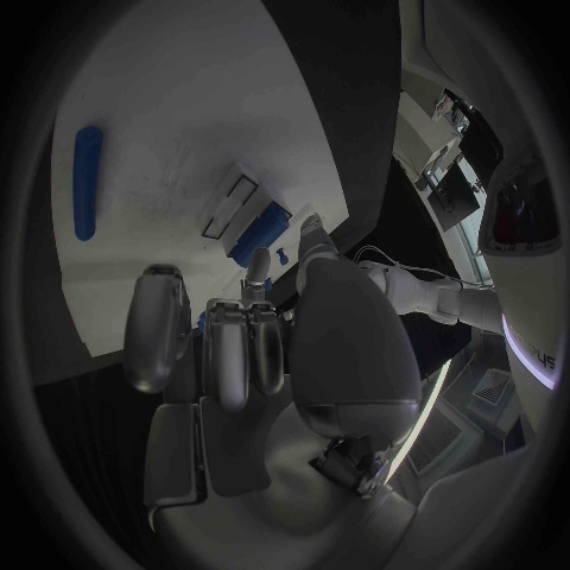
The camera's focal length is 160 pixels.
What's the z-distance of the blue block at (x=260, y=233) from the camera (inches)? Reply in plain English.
Depth: 5.8 in.
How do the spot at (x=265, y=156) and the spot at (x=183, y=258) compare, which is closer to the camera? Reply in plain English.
Closer: the spot at (x=265, y=156)
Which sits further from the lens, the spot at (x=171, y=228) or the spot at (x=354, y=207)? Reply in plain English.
The spot at (x=354, y=207) is deeper.
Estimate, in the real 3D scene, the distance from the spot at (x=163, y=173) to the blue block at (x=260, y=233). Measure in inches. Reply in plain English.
Looks like 3.7 in.
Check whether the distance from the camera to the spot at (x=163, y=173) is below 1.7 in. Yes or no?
No.
